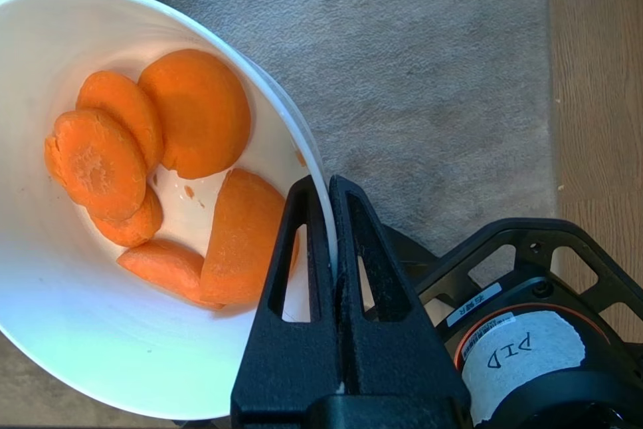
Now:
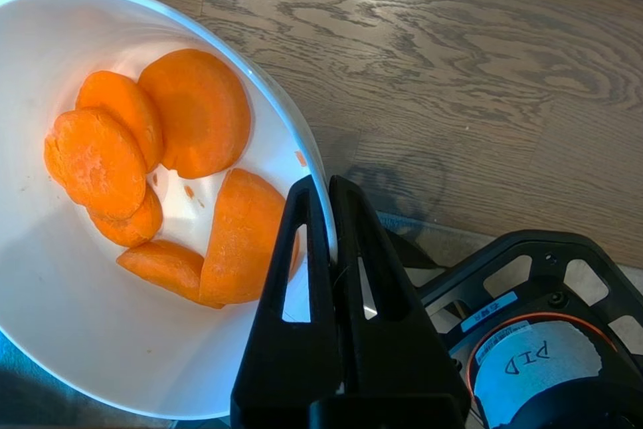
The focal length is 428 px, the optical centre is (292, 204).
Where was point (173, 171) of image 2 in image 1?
moved
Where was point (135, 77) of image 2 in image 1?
moved
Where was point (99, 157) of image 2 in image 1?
moved
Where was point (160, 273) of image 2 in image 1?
moved
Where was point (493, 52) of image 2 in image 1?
out of view
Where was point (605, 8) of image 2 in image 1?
out of view
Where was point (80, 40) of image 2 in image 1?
moved
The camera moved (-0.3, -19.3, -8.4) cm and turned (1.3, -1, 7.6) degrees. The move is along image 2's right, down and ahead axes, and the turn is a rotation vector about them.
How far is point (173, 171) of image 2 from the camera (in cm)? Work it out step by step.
Same point in image 1: it moved, so can't triangulate
Depth by eye ~ 15.6 cm
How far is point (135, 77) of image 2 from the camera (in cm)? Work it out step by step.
Same point in image 1: it moved, so can't triangulate
Depth by eye ~ 14.6 cm
